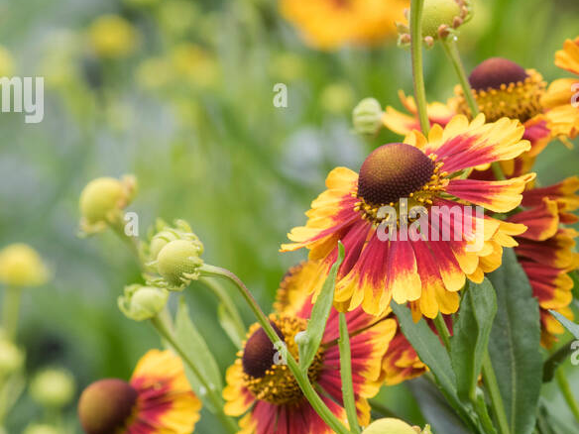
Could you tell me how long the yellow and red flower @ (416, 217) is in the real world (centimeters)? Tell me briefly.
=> The estimated length of the yellow and red flower @ (416, 217) is 4.9 cm.
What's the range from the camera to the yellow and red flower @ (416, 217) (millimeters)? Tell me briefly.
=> The range from the camera to the yellow and red flower @ (416, 217) is 408 mm.
